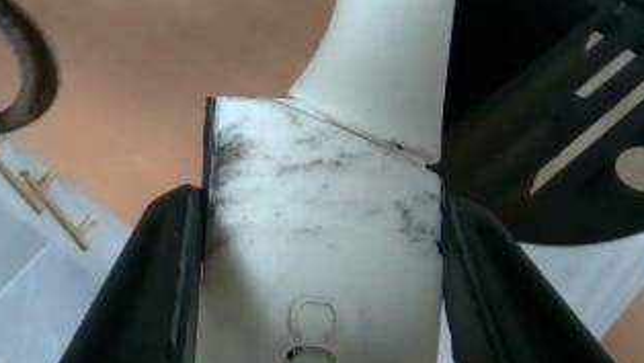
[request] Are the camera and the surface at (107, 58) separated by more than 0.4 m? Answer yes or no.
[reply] Yes
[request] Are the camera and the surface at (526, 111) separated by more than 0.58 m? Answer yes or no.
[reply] No
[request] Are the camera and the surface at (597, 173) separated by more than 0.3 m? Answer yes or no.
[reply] No
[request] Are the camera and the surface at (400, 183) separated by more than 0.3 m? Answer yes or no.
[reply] No
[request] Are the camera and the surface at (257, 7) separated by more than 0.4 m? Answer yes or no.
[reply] Yes
